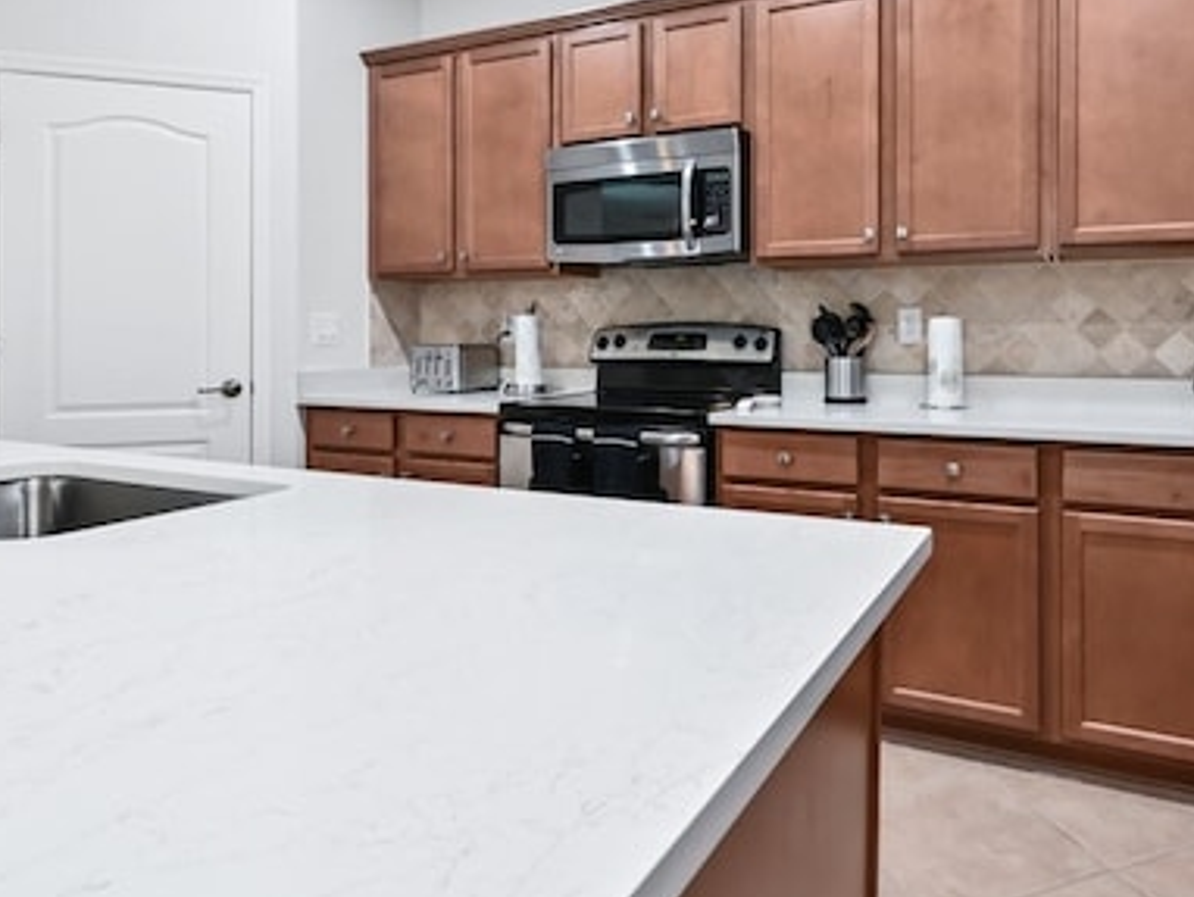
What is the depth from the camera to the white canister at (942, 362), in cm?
292.0
